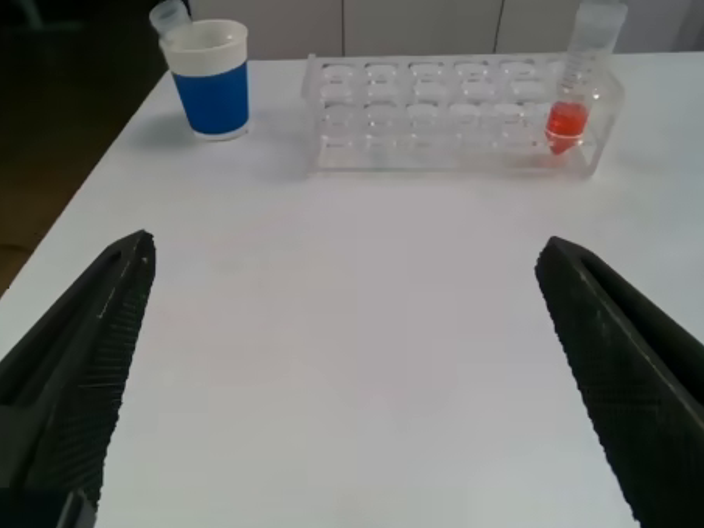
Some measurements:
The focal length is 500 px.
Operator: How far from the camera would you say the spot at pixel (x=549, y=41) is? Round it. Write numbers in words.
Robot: one hundred twenty-six centimetres
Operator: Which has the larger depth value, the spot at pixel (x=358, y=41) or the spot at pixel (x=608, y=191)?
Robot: the spot at pixel (x=358, y=41)
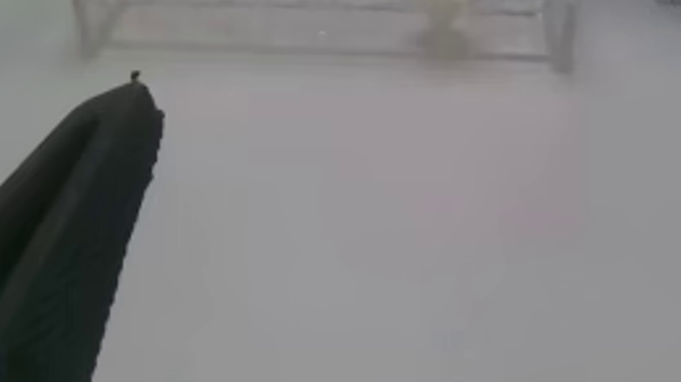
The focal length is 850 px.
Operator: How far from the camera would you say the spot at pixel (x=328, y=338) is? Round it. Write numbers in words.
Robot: twenty-nine centimetres
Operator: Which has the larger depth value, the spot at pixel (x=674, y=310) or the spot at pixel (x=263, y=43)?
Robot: the spot at pixel (x=263, y=43)
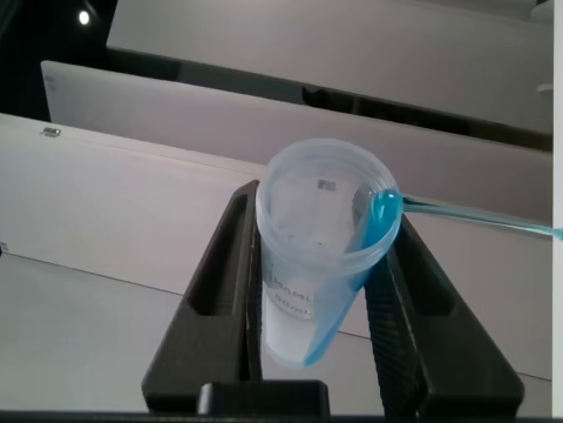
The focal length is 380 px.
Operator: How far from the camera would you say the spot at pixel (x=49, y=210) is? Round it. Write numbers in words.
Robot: one hundred four centimetres
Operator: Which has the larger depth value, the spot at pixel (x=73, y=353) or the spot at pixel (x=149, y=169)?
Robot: the spot at pixel (x=73, y=353)
